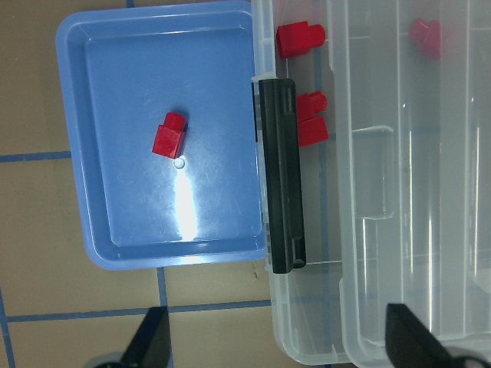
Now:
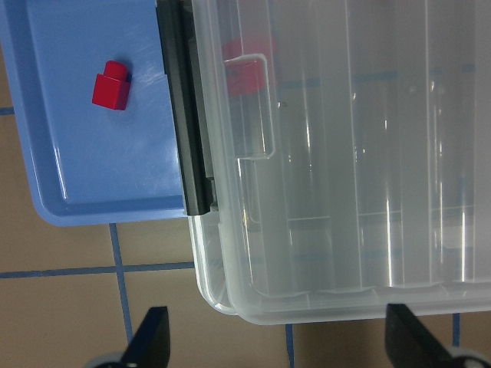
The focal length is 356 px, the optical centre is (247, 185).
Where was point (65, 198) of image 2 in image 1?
[114, 241]
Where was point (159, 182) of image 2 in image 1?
[209, 225]
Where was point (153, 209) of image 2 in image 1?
[205, 253]
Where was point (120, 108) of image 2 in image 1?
[177, 156]
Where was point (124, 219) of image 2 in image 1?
[174, 263]
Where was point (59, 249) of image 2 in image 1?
[104, 291]
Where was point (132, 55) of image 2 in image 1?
[189, 106]
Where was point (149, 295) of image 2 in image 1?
[193, 335]
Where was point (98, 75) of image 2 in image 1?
[159, 126]
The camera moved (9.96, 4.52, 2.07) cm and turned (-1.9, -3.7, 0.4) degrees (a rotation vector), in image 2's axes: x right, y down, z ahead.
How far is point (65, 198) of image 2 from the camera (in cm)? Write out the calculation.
Match in image 1: (114, 241)
Lens distortion: small
Corrected for the turn = (114, 241) rotated by (1.9, 3.7, -0.4) degrees = (141, 229)
Shift in x = 141 - 65 = 76 px
Pixels from centre = 141 - 247 = -106 px
Depth = (focal length * move right - pixels from centre * move ahead) / shift = (356 * 9.96 - (-106) * 2.07) / 76 = (3545.76 - (-219.42)) / 76 = 3765.18 / 76 = 49.5 cm
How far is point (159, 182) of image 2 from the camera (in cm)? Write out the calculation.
Match in image 1: (209, 225)
Lens distortion: small
Corrected for the turn = (209, 225) rotated by (1.9, 3.7, -0.4) degrees = (232, 213)
Shift in x = 232 - 159 = 73 px
Pixels from centre = 232 - 247 = -15 px
Depth = (focal length * move right - pixels from centre * move ahead) / shift = (356 * 9.96 - (-15) * 2.07) / 73 = (3545.76 - (-31.05)) / 73 = 3576.81 / 73 = 49.0 cm
